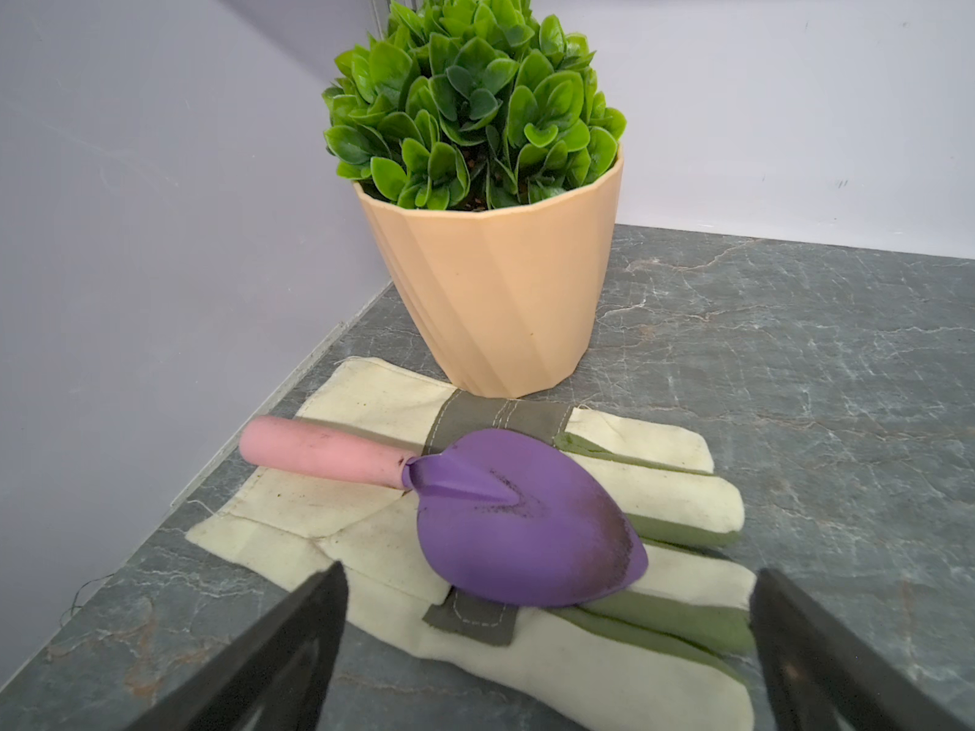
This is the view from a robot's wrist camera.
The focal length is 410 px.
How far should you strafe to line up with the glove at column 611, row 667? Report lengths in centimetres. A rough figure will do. 3 to the right
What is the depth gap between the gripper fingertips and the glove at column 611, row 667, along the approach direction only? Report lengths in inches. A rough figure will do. 1
